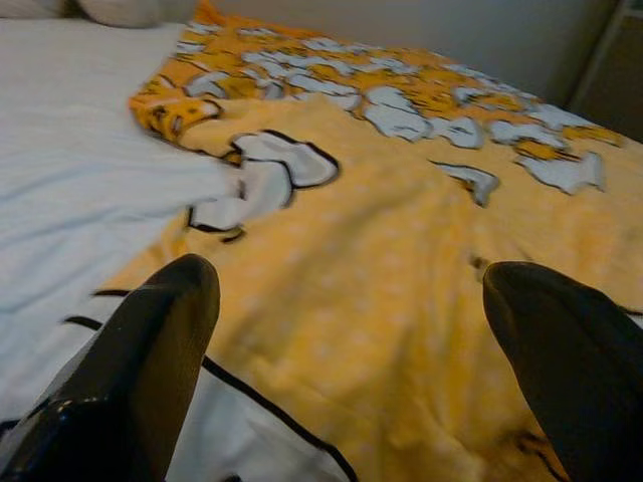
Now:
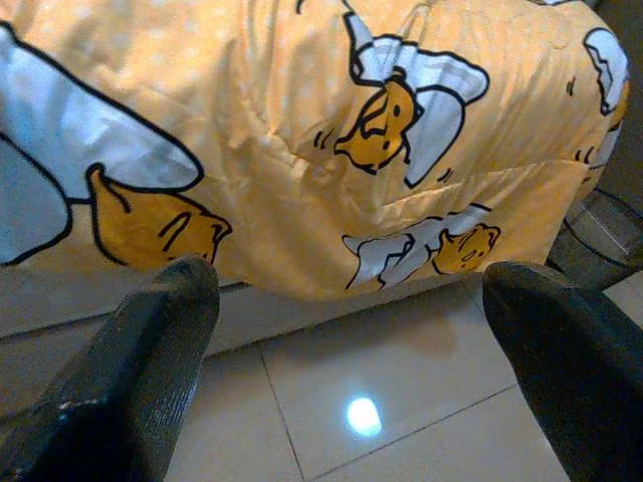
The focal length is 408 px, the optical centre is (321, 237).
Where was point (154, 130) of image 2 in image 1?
[307, 437]
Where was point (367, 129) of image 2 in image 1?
hidden
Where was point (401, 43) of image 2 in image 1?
hidden
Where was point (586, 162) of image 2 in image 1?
out of view
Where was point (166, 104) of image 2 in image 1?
[325, 407]
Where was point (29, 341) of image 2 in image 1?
out of view
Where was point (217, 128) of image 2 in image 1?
[381, 431]
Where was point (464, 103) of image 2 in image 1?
out of view
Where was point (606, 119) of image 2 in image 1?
out of view
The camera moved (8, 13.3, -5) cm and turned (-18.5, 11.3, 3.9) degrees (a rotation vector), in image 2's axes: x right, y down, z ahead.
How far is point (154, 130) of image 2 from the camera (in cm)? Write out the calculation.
In image 1: (307, 437)
Lens distortion: small
Corrected for the turn = (307, 437) rotated by (18.5, -11.3, -3.9) degrees = (238, 297)
Disparity in y = 297 − 130 = 167 px
Pixels from centre = 297 − 237 = 60 px
Depth = (focal length × move down − pixels from centre × move ahead) ÷ disparity = (408 × 13.3 − 60 × (-5)) ÷ 167 = (5426.4 − (-300)) ÷ 167 = 5726.4 ÷ 167 = 34.3 cm
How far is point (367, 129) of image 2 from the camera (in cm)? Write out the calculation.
In image 1: hidden, so can't triangulate
Estimated depth ≈ 39.9 cm
